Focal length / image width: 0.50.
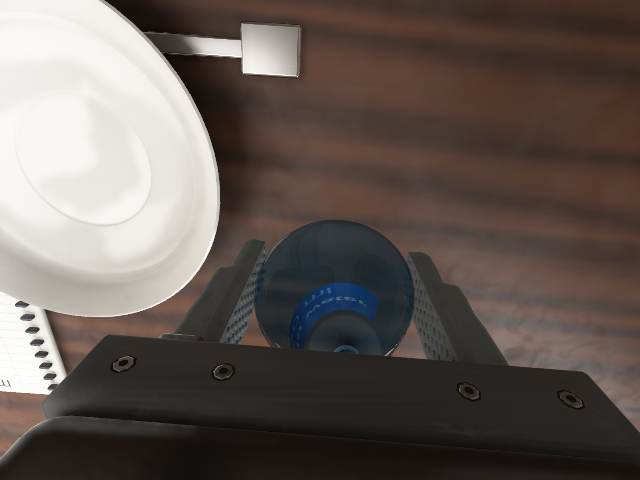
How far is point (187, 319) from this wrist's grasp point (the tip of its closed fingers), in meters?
0.080

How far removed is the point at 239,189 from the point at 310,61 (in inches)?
4.76

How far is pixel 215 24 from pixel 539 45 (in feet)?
0.791

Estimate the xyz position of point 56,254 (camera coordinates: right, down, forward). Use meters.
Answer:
(-0.249, 0.014, 0.312)

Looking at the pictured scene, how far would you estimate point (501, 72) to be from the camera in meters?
0.252

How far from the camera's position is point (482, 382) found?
2.75 inches

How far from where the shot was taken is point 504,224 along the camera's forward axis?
30.3 centimetres

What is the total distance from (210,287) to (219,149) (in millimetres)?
196

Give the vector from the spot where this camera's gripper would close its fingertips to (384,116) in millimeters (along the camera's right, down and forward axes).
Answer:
(45, -112, 105)

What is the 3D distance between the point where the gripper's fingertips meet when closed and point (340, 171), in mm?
144

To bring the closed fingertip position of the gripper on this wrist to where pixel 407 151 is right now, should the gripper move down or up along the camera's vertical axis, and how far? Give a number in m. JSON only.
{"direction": "up", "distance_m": 0.087}

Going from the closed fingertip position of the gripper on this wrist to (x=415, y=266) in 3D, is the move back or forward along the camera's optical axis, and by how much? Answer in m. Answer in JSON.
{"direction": "back", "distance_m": 0.018}

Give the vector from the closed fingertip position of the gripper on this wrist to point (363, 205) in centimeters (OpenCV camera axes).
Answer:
(3.2, -4.3, 13.6)

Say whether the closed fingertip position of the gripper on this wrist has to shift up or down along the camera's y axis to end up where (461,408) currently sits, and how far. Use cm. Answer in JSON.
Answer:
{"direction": "down", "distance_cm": 2.1}

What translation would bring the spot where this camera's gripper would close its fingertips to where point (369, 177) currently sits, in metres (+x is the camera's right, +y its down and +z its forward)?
(0.036, -0.067, 0.126)

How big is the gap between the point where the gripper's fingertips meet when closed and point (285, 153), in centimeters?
15.2

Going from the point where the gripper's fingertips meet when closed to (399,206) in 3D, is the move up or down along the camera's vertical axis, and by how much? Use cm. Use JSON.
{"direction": "up", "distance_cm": 4.2}

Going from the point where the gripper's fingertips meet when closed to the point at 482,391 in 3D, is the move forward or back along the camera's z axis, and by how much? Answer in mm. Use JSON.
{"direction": "back", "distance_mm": 96}

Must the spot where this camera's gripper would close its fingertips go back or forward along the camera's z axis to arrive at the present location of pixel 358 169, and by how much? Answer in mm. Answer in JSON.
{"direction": "forward", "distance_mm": 123}

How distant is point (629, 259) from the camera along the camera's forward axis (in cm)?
31.3
